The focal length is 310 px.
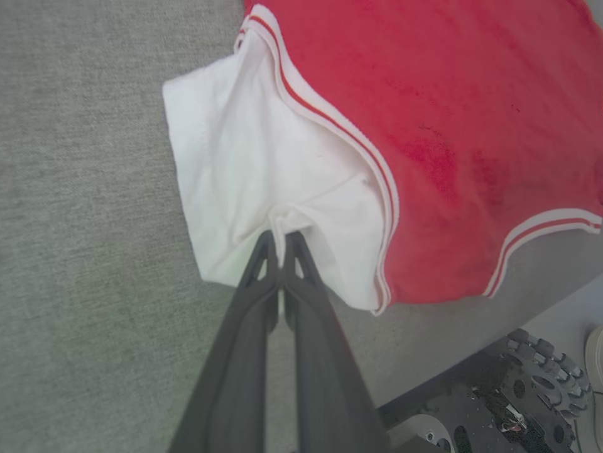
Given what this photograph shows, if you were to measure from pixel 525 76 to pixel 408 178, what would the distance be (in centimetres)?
15.8

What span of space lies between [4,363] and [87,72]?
117 mm

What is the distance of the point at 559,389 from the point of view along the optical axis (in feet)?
1.515

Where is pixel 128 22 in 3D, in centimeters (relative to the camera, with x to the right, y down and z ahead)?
(-7.9, -9.4, 13.2)

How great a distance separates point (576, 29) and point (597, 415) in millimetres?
876

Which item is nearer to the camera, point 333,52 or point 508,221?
point 333,52

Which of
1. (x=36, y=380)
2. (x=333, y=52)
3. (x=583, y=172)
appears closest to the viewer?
(x=36, y=380)

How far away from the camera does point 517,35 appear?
0.766 feet

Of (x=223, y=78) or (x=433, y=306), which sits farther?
(x=433, y=306)

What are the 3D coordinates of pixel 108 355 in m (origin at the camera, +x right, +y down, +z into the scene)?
(-0.074, 0.050, 0.117)

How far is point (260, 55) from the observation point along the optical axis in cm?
14.2

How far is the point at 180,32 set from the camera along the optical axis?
0.140 metres

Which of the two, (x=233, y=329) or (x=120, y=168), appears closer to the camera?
(x=233, y=329)

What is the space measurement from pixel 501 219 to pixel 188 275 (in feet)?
0.642

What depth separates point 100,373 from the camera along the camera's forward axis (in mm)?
115

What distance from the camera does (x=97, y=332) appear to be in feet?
0.379

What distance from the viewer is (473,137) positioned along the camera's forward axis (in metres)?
0.196

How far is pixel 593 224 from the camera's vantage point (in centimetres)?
23.9

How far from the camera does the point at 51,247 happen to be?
0.367 ft

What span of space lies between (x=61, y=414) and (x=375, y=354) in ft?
0.464

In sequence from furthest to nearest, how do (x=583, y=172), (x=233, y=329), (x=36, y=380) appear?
(x=583, y=172)
(x=36, y=380)
(x=233, y=329)

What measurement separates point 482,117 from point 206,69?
0.177m

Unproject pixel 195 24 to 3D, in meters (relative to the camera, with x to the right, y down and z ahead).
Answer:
(-0.052, -0.099, 0.144)
